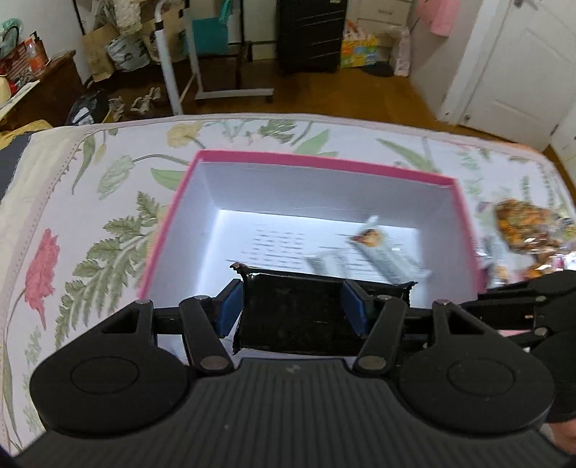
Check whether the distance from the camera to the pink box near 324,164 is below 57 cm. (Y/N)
Y
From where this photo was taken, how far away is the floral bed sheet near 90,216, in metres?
Relative to the camera, the floral bed sheet near 90,216 sits at a depth of 0.339 m.
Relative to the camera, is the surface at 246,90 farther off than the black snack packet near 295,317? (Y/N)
Y
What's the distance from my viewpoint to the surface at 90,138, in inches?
Along the camera's viewing axis, the surface at 90,138 is 17.5 in out.
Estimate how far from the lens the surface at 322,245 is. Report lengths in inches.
Measured from the camera, the surface at 322,245 is 12.9 in away.
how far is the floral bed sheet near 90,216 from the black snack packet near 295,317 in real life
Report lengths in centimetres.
The segment joining the black snack packet near 295,317 and the floral bed sheet near 90,216 has a length of 38.0 cm.
